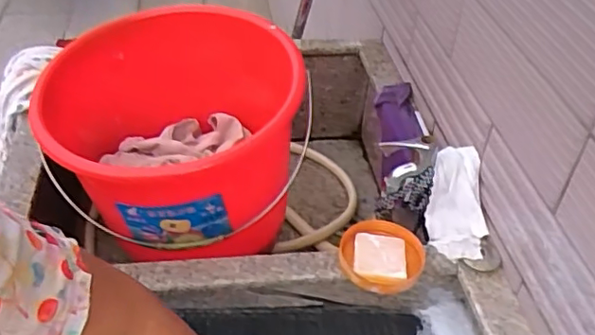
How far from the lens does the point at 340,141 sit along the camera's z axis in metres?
1.20

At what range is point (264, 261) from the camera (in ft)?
2.19

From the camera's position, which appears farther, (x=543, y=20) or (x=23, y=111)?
(x=23, y=111)

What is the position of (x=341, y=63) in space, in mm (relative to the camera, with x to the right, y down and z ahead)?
(83, -195, 1100)

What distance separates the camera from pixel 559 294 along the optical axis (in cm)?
57.9

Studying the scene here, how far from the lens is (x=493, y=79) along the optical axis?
69.5 cm

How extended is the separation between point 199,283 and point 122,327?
303 millimetres

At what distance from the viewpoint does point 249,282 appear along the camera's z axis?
656 millimetres

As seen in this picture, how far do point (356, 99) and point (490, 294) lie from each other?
571 millimetres

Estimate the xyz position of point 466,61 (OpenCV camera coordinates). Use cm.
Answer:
(21.8, -13.7, 75.6)

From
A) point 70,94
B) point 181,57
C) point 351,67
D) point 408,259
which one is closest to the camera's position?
point 408,259

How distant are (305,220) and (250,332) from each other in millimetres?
335

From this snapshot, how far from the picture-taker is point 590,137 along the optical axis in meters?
0.52

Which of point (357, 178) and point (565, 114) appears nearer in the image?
point (565, 114)

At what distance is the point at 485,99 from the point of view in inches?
27.92

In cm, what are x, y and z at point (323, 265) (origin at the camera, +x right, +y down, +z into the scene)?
(3.0, 11.3, 67.4)

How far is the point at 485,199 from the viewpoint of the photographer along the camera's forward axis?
720 mm

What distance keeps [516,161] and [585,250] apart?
0.458 ft

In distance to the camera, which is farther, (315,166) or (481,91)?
(315,166)

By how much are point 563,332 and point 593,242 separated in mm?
106

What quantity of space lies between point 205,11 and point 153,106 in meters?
0.17

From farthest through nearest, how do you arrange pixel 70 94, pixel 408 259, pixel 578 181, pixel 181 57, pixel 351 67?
pixel 351 67 → pixel 181 57 → pixel 70 94 → pixel 408 259 → pixel 578 181

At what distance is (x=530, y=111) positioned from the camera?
2.051 feet
